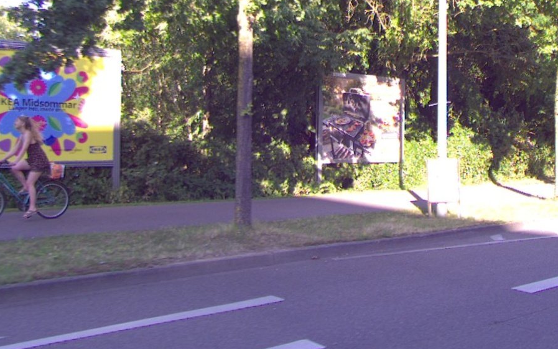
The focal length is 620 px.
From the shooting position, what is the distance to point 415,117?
80.4 ft

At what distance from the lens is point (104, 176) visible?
15.9 meters

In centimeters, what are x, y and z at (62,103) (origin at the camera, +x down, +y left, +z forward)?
(-166, 518, 1517)

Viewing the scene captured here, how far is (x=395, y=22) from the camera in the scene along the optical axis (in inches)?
762

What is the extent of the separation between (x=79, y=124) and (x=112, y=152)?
1030mm

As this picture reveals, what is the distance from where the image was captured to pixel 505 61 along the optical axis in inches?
888

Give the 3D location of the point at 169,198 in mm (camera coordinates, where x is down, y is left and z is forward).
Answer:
(569, 2754, 15908)

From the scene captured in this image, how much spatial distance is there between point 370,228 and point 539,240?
276 cm

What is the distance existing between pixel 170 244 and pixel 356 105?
12677 mm

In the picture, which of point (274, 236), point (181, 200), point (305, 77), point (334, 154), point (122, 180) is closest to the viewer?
point (274, 236)

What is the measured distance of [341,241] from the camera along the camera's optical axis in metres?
9.06

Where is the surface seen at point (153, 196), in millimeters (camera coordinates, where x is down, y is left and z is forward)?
(529, 3145, 15862)

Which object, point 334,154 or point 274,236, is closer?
point 274,236

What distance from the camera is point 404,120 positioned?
24.5 meters

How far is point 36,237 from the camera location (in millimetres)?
9150

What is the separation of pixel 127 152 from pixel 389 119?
9096 mm

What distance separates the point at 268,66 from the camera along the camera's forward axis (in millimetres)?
17958

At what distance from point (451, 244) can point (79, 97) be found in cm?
998

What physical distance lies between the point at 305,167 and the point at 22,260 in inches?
492

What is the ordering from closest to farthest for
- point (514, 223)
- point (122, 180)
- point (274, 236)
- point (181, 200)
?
point (274, 236)
point (514, 223)
point (181, 200)
point (122, 180)

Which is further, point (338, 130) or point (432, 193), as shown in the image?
point (338, 130)

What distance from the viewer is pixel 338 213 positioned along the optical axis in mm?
12563

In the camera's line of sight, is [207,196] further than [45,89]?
Yes
